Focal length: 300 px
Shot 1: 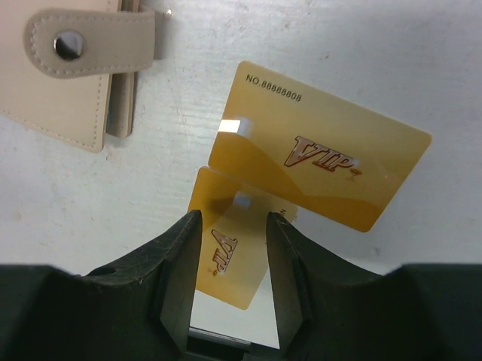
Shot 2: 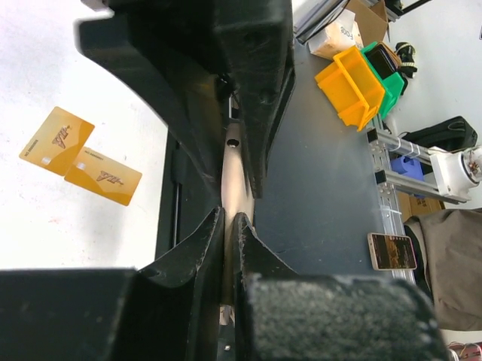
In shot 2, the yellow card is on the left.
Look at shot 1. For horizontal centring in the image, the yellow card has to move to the left.
